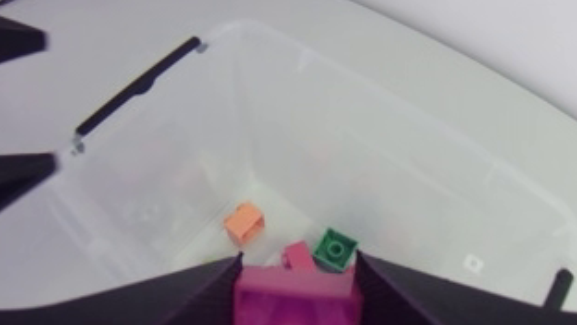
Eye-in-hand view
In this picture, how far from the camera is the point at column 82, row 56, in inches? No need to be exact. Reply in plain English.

From where the picture was taken, the point at column 82, row 56 is about 22 in away.

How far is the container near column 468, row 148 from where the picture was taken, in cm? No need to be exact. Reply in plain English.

The camera sees the container near column 468, row 148 at a depth of 23 cm.

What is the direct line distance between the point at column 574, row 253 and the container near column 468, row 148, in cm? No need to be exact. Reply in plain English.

Straight-line distance, the point at column 574, row 253 to the container near column 468, row 148: 9 cm.

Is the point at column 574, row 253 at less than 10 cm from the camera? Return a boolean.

false

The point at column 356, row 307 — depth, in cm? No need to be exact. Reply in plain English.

The point at column 356, row 307 lies at roughly 9 cm from the camera.

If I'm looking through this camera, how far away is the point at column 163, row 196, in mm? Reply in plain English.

The camera sees the point at column 163, row 196 at a depth of 328 mm.

